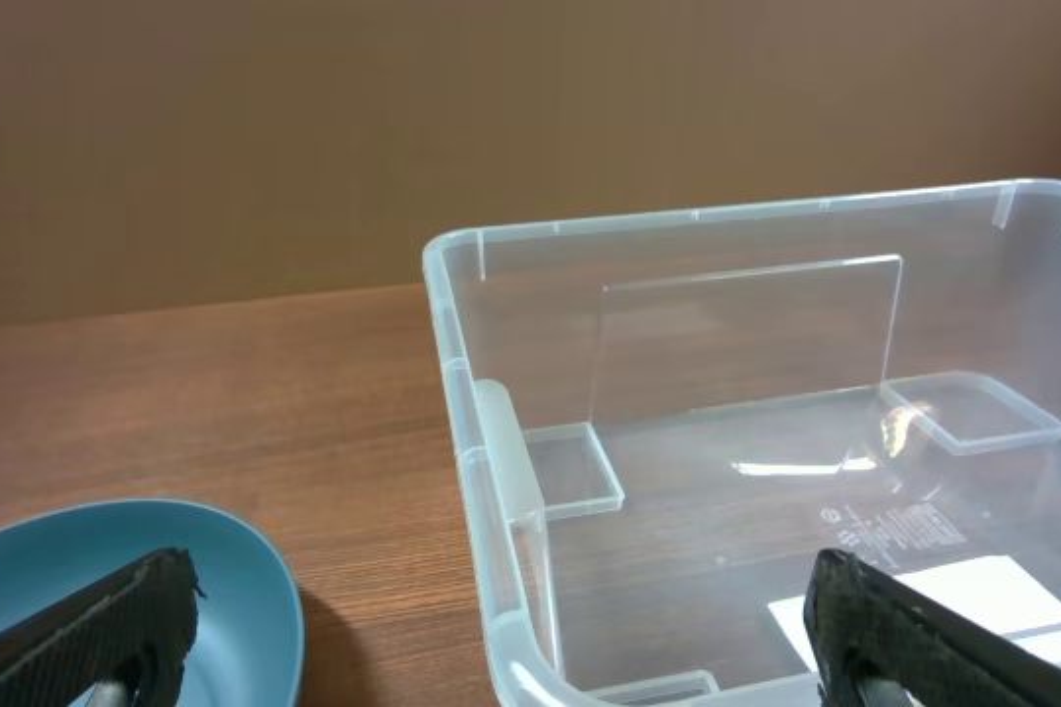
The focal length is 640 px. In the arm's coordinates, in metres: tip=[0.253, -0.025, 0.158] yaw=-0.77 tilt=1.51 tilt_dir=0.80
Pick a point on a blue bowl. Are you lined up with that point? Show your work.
Blue bowl: at (2, 576)
Spot straight below the gripper: below the image
Offset right in the image ≈ -0.229 m
Offset up in the image ≈ 0.129 m
Image right, in the arm's axes = (cos(yaw), sin(yaw)) = (cos(-0.77), sin(-0.77)) = (0.718, -0.696)
Image up, in the arm's axes = (-sin(yaw), cos(yaw)) = (0.696, 0.718)
Move = offset right × image right + offset up × image up = -0.229 × (0.718, -0.696) + 0.129 × (0.696, 0.718) = (-0.075, 0.252) m
Goal = tip + move = (0.253, -0.025) + (-0.075, 0.252) = (0.178, 0.227) m
Length of the move = √((-0.075)² + 0.252²) = 0.263 m
Lined up (within 0.02 m)? 0.263 ≥ 0.02, so no
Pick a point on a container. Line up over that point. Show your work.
Container: at (767, 381)
Spot straight below the gripper: below the image
Offset right in the image ≈ 0.163 m
Offset up in the image ≈ 0.284 m
Image right, in the arm's axes = (cos(yaw), sin(yaw)) = (cos(-0.77), sin(-0.77)) = (0.718, -0.696)
Image up, in the arm's axes = (-sin(yaw), cos(yaw)) = (0.696, 0.718)
Move = offset right × image right + offset up × image up = 0.163 × (0.718, -0.696) + 0.284 × (0.696, 0.718) = (0.315, 0.090) m
Goal = tip + move = (0.253, -0.025) + (0.315, 0.090) = (0.568, 0.065) m
Length of the move = √(0.315² + 0.090²) = 0.328 m
Lined up to begin with (within 0.02 m)? 0.328 ≥ 0.02, so no
